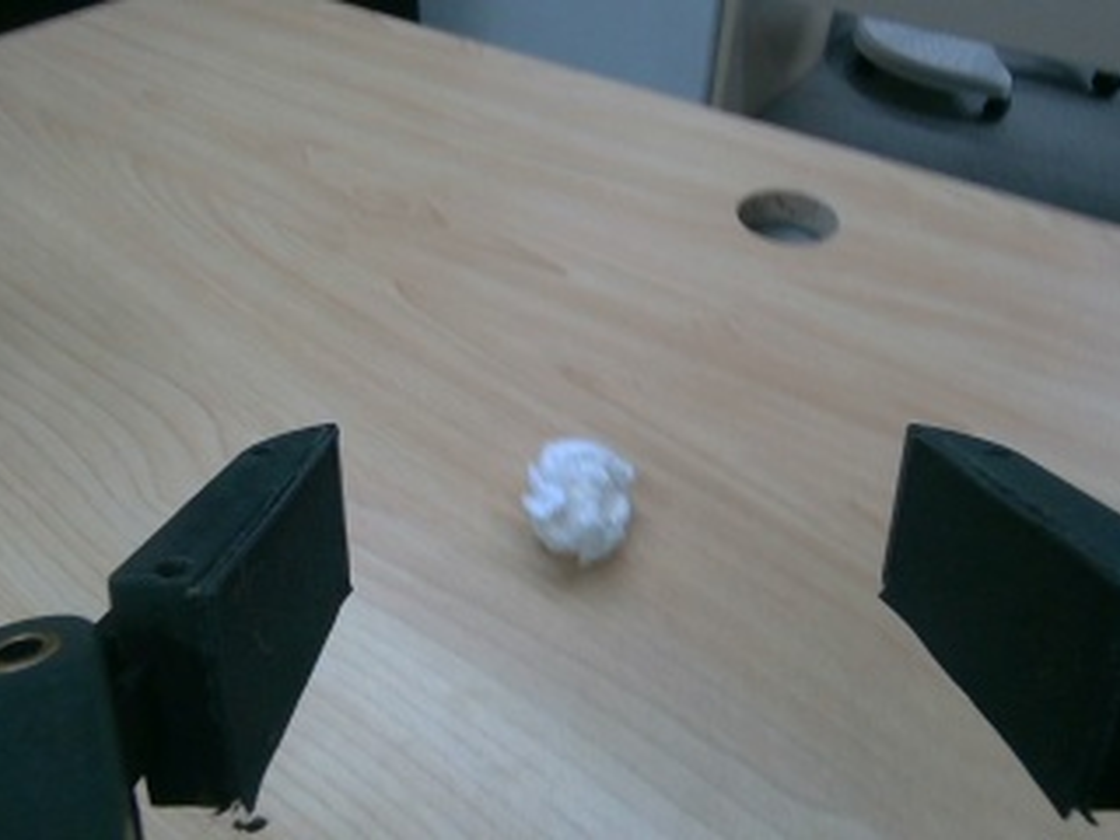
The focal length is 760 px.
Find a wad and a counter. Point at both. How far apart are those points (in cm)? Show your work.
Wad: at (579, 498), depth ≈ 22.5 cm
Counter: at (334, 229), depth ≈ 36.9 cm
Difference across the image ≈ 16.2 cm
Depth difference = 36.9 - 22.5 = 14.4 cm
Total distance = sqrt(difference across the image^2 + depth difference^2) = sqrt(16.2^2 + 14.4^2) = 21.7 cm
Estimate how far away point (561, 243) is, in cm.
35.9
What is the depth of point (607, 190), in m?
0.390
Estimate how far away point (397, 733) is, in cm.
20.6
